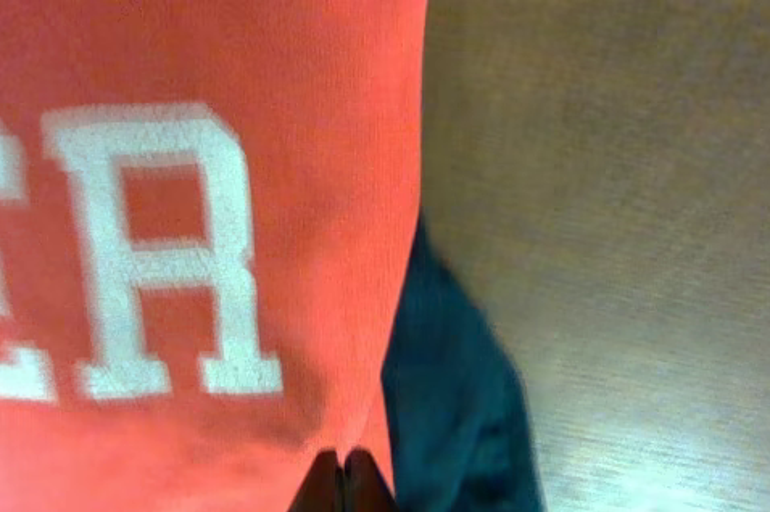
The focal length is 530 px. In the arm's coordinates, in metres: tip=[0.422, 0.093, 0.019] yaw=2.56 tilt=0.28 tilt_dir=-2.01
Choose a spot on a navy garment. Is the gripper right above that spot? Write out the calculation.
Navy garment: pixel (467, 490)
Going straight down, the gripper lands at: (347, 439)
Gap right in the image ≈ 0.027 m
Gap up in the image ≈ -0.018 m
Image right, in the arm's axes = (cos(yaw), sin(yaw)) = (cos(2.56), sin(2.56)) = (-0.836, 0.549)
Image up, in the arm's axes = (-sin(yaw), cos(yaw)) = (-0.549, -0.836)
Move = gap right × image right + gap up × image up = 0.027 × (-0.836, 0.549) + (-0.018) × (-0.549, -0.836) = (-0.013, 0.030) m
New position = tip + move = (0.422, 0.093) + (-0.013, 0.030) = (0.409, 0.123) m
Length of the move = √((-0.013)² + 0.030²) = 0.033 m
Lined up (within 0.02 m)? 0.033 ≥ 0.02, so no
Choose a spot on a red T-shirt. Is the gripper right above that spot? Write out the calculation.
Red T-shirt: pixel (128, 166)
Going straight down, the gripper lands at: (347, 439)
Gap right in the image ≈ -0.040 m
Gap up in the image ≈ 0.055 m
Image right, in the arm's axes = (cos(yaw), sin(yaw)) = (cos(2.56), sin(2.56)) = (-0.836, 0.549)
Image up, in the arm's axes = (-sin(yaw), cos(yaw)) = (-0.549, -0.836)
Move = gap right × image right + gap up × image up = -0.040 × (-0.836, 0.549) + 0.055 × (-0.549, -0.836) = (0.003, -0.068) m
New position = tip + move = (0.422, 0.093) + (0.003, -0.068) = (0.425, 0.025) m
Length of the move = √(0.003² + (-0.068)²) = 0.068 m
Lined up (within 0.02 m)? 0.068 ≥ 0.02, so no
